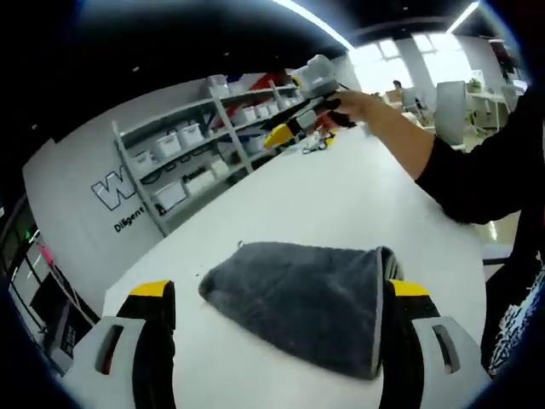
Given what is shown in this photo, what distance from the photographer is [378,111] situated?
25.7 centimetres

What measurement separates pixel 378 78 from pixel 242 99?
13.749 ft

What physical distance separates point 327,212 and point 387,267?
25.2cm

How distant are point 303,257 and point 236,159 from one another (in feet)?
10.404

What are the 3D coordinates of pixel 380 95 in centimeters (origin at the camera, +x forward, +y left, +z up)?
(314.3, -245.8, 256.3)

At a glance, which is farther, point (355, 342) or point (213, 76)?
point (213, 76)

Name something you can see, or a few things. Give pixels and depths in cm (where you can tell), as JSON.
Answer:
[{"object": "folded towel", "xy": [302, 302], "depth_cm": 21.6}, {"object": "shelving", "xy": [192, 153]}]

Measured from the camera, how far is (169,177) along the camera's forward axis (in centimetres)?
236.2

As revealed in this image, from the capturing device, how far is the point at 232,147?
3.167 m

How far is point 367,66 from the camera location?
146.61 inches

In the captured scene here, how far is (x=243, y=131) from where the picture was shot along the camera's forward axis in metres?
3.491

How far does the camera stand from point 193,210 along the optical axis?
102.17 inches

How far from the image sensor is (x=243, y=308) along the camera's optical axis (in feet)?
0.842

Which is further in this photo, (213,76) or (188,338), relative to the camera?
(213,76)

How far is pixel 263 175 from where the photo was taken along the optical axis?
1111mm

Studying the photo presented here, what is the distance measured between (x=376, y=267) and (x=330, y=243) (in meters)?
0.143

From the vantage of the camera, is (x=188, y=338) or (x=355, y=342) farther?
(x=188, y=338)

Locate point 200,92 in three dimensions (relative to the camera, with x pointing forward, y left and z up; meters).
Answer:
(2.500, 1.299, 1.935)
